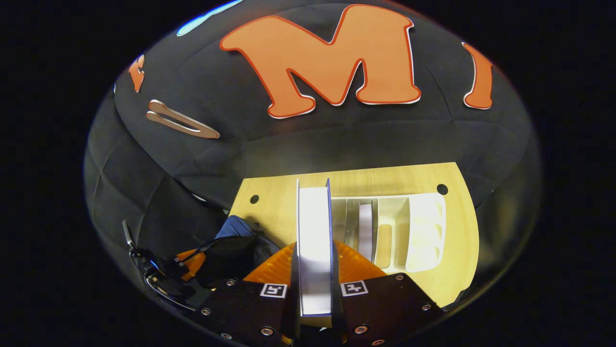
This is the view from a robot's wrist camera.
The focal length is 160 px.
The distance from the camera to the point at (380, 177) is 58.1 centimetres.
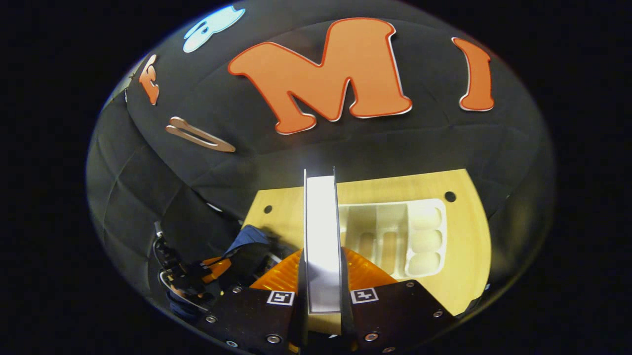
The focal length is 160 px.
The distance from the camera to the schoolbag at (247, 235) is 55.0 centimetres.
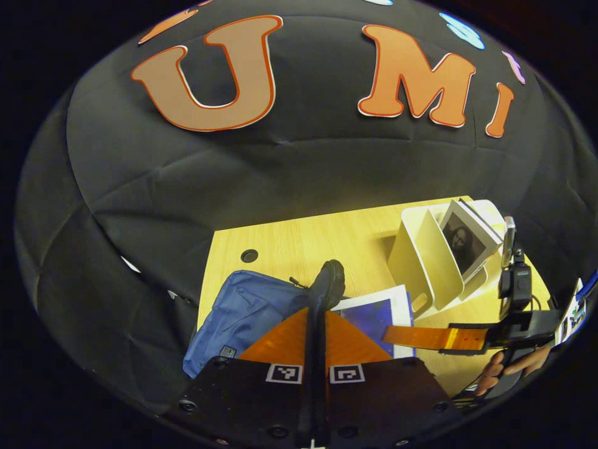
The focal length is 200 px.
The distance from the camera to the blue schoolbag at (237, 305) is 34.4 centimetres.
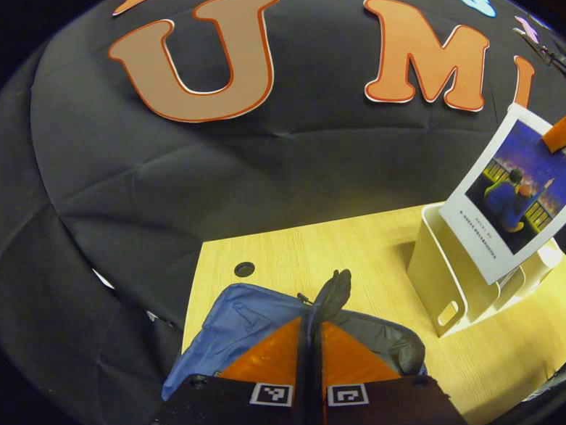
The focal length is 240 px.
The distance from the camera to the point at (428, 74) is 32.7 centimetres.
